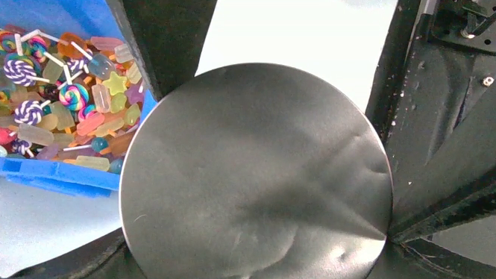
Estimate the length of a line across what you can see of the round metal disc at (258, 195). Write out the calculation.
True size ≈ 8.0 cm
Endpoints: (143, 270), (369, 124)
Apparent size = √((369 - 143)² + (270 - 124)²) = 269 px
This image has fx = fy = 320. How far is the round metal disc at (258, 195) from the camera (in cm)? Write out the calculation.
Distance from the camera = focal length · true size / apparent size = 320 · 8.0 / 269 = 9.5 cm
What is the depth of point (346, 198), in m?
0.095
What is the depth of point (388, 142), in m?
0.308
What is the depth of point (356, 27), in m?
0.343
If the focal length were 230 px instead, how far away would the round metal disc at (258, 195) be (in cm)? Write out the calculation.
Distance from the camera = focal length · true size / apparent size = 230 · 8.0 / 269 = 6.8 cm
